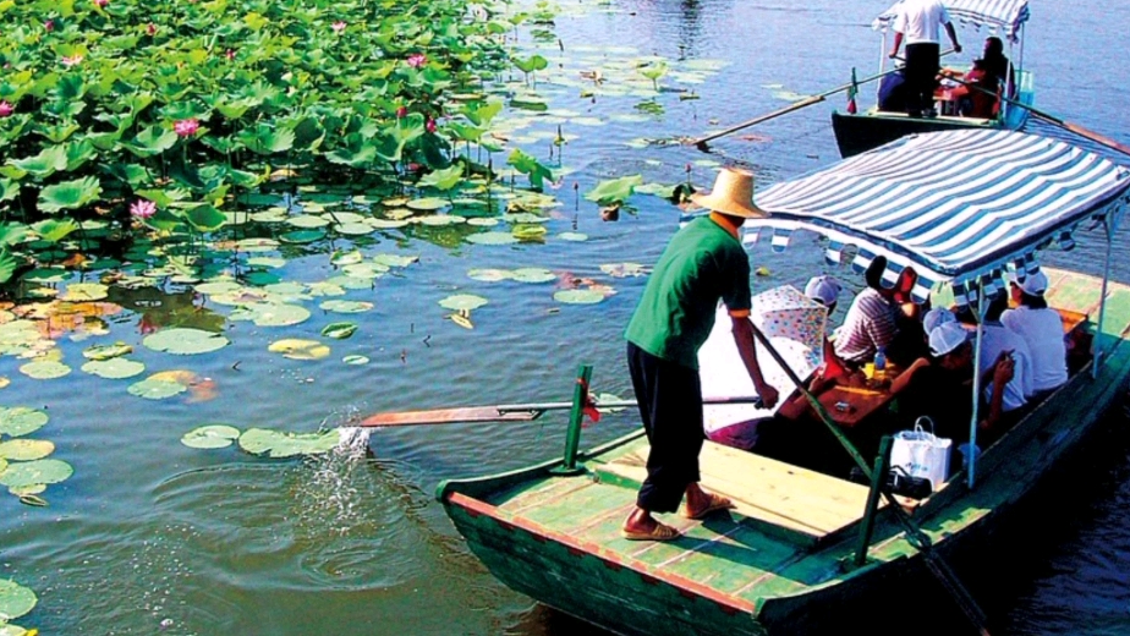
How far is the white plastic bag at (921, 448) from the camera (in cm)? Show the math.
Edges: (931, 421), (931, 488)
Physical span: about 28.5 cm
Span in pixels = 488 - 421 = 67 px
Focal length: about 1400 px
Distance = focal length * physical span / span in pixels = 1400 * 28.5 / 67 = 595.5 cm
